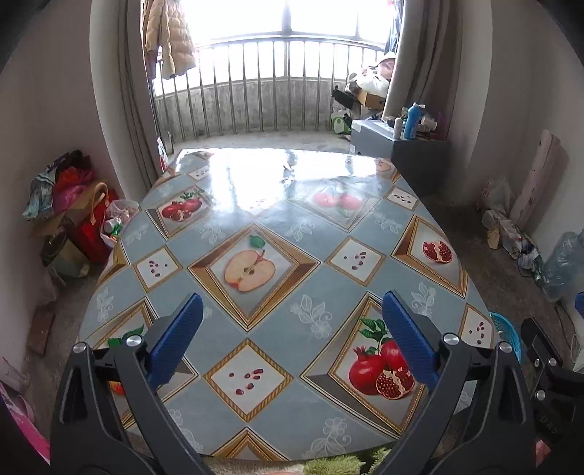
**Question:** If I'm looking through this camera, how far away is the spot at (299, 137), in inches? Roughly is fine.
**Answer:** 80 in.

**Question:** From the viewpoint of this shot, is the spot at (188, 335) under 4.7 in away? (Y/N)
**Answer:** Y.

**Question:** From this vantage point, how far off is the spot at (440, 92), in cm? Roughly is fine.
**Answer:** 104 cm.

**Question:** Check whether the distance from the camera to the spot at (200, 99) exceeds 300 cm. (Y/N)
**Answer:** N.

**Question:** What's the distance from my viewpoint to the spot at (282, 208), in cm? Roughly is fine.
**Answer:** 40 cm.

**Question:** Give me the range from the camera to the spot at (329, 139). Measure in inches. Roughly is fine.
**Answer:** 78 in.

